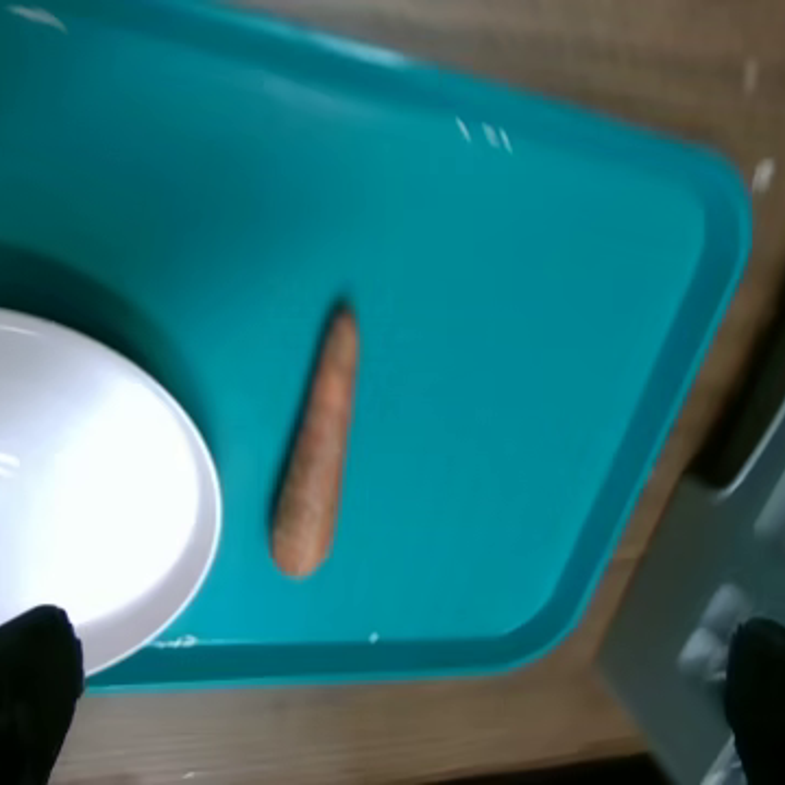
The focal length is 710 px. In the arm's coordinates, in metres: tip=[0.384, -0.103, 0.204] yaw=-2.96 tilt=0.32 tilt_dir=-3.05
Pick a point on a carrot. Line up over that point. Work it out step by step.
Carrot: pixel (308, 498)
Where the gripper would land: (233, 241)
Error right in the picture ~ 0.019 m
Error up in the picture ~ -0.108 m
Picture right, in the arm's axes = (cos(yaw), sin(yaw)) = (cos(-2.96), sin(-2.96)) = (-0.984, -0.181)
Picture up, in the arm's axes = (-sin(yaw), cos(yaw)) = (0.181, -0.984)
Move = error right * picture right + error up * picture up = 0.019 * (-0.984, -0.181) + (-0.108) * (0.181, -0.984) = (-0.038, 0.103) m
Goal = tip + move = (0.384, -0.103) + (-0.038, 0.103) = (0.346, 0.000) m
Distance to move = sqrt((-0.038)**2 + 0.103**2) = 0.110 m
Lined up before the move (within 0.02 m)? 0.110 >= 0.02, so no
